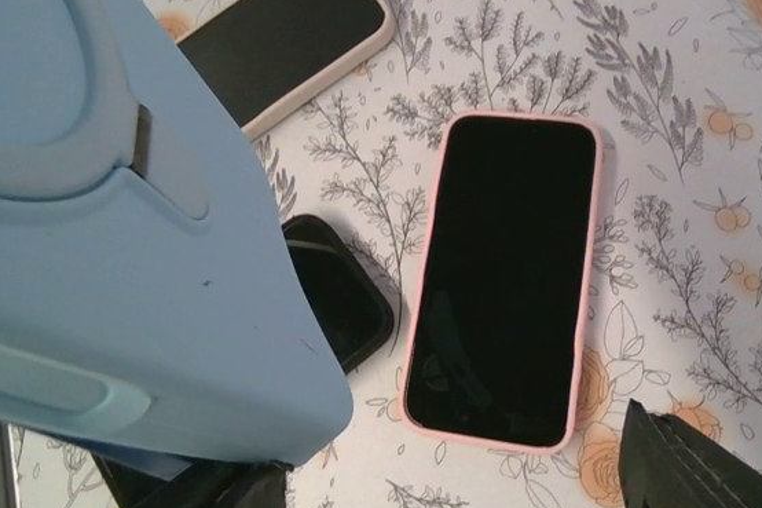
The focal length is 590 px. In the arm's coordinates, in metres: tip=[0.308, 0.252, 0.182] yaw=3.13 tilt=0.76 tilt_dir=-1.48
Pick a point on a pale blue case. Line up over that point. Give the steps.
Pale blue case: at (6, 87)
Where the gripper would land: (507, 440)
Gap right in the picture: about -0.044 m
Gap up in the picture: about 0.039 m
Picture right, in the arm's axes = (cos(yaw), sin(yaw)) = (cos(3.13), sin(3.13)) = (-1.000, 0.012)
Picture up, in the arm's axes = (-sin(yaw), cos(yaw)) = (-0.012, -1.000)
Move = gap right * picture right + gap up * picture up = -0.044 * (-1.000, 0.012) + 0.039 * (-0.012, -1.000) = (0.044, -0.040) m
New position = tip + move = (0.308, 0.252) + (0.044, -0.040) = (0.352, 0.212) m
Length of the move = sqrt(0.044^2 + (-0.040)^2) = 0.059 m
Lined up before the move (within 0.02 m)? 0.059 >= 0.02, so no
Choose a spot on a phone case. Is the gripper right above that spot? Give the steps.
Phone case: at (585, 124)
Where the gripper would land: (507, 440)
Gap right in the picture: about 0.040 m
Gap up in the picture: about 0.140 m
Picture right, in the arm's axes = (cos(yaw), sin(yaw)) = (cos(3.13), sin(3.13)) = (-1.000, 0.012)
Picture up, in the arm's axes = (-sin(yaw), cos(yaw)) = (-0.012, -1.000)
Move = gap right * picture right + gap up * picture up = 0.040 * (-1.000, 0.012) + 0.140 * (-0.012, -1.000) = (-0.042, -0.140) m
New position = tip + move = (0.308, 0.252) + (-0.042, -0.140) = (0.266, 0.112) m
Length of the move = sqrt((-0.042)^2 + (-0.140)^2) = 0.146 m
Lined up (within 0.02 m)? 0.146 >= 0.02, so no
